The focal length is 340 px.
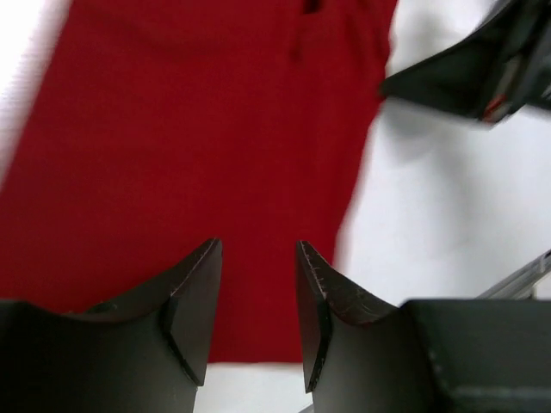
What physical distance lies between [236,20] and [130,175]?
121 mm

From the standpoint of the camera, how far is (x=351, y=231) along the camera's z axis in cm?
29.5

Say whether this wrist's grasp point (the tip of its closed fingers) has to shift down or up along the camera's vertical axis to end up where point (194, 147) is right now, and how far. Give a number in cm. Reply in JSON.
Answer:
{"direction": "up", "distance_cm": 5.5}

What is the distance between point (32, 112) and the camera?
16.2 centimetres

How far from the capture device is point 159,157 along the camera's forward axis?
0.198 metres

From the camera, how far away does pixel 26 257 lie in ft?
0.535

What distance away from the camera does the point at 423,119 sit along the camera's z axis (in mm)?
348

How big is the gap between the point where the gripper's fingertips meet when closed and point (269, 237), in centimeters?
9.6

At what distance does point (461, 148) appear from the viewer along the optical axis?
0.396 meters

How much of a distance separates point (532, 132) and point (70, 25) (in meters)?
0.613

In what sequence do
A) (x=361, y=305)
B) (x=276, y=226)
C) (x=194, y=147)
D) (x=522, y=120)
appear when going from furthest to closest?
(x=522, y=120) → (x=276, y=226) → (x=194, y=147) → (x=361, y=305)

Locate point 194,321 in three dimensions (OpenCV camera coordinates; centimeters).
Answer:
(-2.2, 3.3, 10.0)

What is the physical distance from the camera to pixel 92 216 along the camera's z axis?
0.179m

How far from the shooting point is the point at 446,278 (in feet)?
1.276

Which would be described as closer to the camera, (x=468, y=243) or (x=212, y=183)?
(x=212, y=183)

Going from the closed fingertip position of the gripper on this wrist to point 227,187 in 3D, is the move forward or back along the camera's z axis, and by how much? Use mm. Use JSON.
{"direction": "forward", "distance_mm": 74}

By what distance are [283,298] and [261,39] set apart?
18.7cm

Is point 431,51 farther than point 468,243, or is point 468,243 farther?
point 468,243

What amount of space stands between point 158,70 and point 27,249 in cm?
11.9

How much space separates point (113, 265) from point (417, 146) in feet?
0.993

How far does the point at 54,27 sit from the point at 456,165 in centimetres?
39.6

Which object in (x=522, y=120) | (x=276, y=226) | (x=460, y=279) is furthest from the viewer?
(x=522, y=120)

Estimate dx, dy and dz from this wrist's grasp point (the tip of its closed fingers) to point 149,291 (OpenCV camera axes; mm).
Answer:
(-26, 4, -62)

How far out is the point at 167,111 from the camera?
0.651ft

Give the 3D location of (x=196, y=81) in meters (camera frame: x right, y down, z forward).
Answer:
(-0.045, -0.079, 0.208)

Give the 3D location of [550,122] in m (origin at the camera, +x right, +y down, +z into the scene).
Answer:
(0.465, -0.144, 0.552)

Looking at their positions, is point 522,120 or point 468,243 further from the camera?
point 522,120
